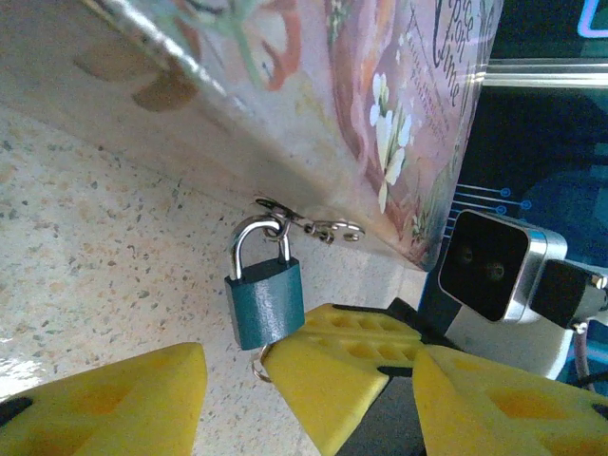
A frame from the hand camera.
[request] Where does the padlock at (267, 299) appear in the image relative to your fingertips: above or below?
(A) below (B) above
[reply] B
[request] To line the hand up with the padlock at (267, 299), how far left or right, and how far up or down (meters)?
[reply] Left 0.013 meters and up 0.001 meters
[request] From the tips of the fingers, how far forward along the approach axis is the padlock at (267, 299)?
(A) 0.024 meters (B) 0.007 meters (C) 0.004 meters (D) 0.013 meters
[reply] A
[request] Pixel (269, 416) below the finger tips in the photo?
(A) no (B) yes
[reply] B
